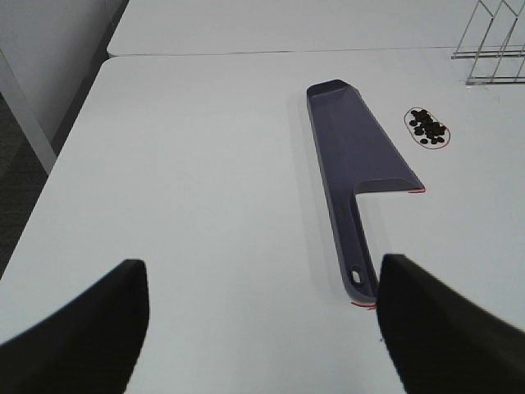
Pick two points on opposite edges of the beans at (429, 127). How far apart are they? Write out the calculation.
True span ≈ 4.6 cm
Edge pixels: (409, 124), (446, 130)
Span in pixels = √((446 − 409)² + (130 − 124)²) = 37 px
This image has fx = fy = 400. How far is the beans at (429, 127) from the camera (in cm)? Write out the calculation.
Distance = focal length × true span / span in pixels = 400 × 4.6 / 37 = 49.7 cm
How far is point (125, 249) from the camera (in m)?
0.424
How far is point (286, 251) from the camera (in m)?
0.416
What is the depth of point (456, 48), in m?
0.648
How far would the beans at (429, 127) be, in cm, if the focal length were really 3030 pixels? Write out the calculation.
Distance = focal length × true span / span in pixels = 3030 × 4.6 / 37 = 376.7 cm
